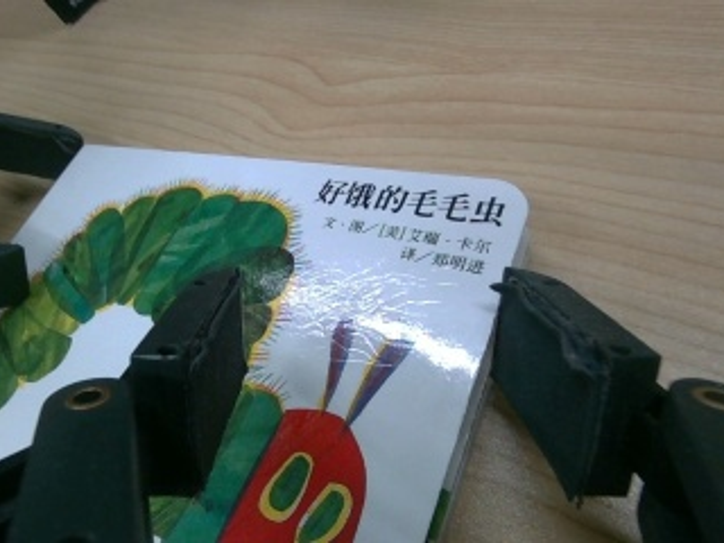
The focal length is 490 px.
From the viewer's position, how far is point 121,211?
17.0 centimetres

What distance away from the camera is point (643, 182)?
0.439ft

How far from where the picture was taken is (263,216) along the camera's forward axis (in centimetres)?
14.1

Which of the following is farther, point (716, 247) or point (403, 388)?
point (716, 247)

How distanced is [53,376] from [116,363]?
0.086 ft

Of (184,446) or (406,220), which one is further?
(406,220)

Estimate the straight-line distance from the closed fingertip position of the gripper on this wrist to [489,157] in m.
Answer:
0.068

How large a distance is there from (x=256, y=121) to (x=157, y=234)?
0.067m

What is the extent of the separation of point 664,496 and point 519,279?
39 millimetres

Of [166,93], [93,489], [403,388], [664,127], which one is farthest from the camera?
[166,93]

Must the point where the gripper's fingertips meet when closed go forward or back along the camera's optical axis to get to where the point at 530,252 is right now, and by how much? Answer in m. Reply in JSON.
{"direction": "forward", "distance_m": 0.018}

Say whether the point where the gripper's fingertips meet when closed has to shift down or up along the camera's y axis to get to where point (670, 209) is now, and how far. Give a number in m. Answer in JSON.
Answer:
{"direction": "up", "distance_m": 0.022}

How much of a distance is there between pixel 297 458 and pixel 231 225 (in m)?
0.074

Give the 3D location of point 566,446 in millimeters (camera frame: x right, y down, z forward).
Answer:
(31, 26, 76)

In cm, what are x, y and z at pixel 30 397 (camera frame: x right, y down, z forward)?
(-9.5, 3.6, 13.4)

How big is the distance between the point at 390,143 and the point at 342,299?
0.079 metres

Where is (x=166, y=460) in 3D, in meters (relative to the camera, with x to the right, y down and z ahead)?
(-0.028, 0.027, 0.068)

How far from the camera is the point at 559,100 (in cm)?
15.5

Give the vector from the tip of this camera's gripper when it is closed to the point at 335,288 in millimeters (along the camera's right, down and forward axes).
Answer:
(-7, -3, -2)

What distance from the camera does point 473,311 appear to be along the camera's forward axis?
0.096m

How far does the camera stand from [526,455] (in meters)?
0.110

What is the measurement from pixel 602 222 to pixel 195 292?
104mm

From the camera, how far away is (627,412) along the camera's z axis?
0.069m

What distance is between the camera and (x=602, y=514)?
0.100m

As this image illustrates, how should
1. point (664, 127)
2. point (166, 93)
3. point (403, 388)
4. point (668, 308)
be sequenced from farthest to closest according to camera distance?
point (166, 93) → point (664, 127) → point (668, 308) → point (403, 388)

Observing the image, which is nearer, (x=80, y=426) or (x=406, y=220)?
(x=80, y=426)

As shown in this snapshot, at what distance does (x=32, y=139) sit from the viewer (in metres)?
0.197
